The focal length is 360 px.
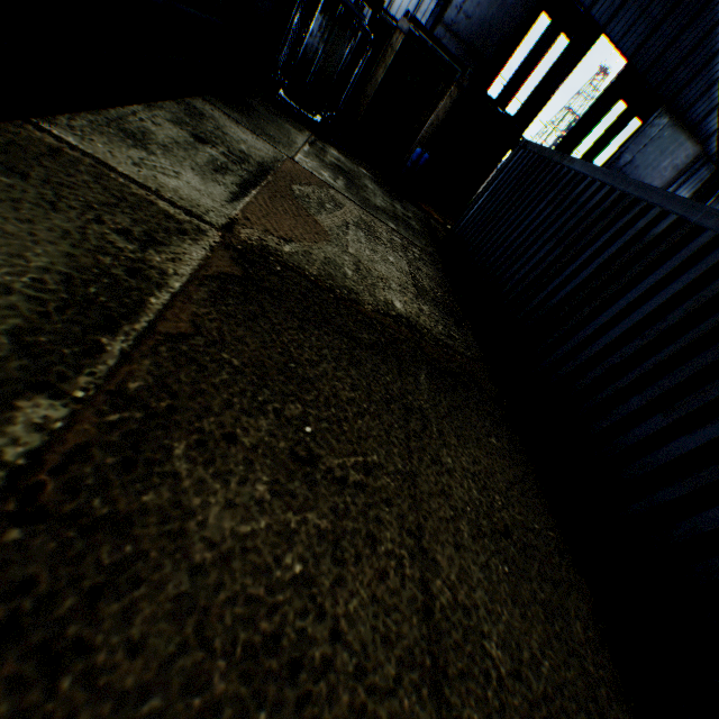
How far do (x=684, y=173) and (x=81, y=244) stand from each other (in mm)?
33271

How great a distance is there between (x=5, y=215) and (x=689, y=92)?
3235 centimetres

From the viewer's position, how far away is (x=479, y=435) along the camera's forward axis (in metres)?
3.93

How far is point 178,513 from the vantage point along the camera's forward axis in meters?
1.75

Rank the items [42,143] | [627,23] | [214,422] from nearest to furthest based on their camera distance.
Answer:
[214,422], [42,143], [627,23]

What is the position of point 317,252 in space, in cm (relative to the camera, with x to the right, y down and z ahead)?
(-57, -144, 482)

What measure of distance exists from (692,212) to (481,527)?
4.26 m

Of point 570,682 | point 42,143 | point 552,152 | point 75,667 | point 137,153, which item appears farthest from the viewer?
point 552,152

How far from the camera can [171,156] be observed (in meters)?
4.30

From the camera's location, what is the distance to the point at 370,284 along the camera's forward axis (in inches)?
201

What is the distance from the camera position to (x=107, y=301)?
236 cm

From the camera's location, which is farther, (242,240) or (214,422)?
(242,240)

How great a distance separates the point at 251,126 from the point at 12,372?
23.7 feet

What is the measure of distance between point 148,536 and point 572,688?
9.23 feet

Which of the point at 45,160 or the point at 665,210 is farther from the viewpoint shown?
the point at 665,210

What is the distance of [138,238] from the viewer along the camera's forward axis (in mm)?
2959

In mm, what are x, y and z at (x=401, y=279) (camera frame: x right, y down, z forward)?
(707, -1348, 6035)

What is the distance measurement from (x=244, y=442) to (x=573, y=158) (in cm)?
756

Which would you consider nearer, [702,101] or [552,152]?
[552,152]

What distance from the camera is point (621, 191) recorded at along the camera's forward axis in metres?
5.15

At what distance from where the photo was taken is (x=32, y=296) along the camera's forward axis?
2.09 m

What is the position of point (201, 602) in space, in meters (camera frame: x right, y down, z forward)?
(-0.69, 1.06, 1.57)

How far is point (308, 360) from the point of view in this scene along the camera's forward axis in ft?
10.3
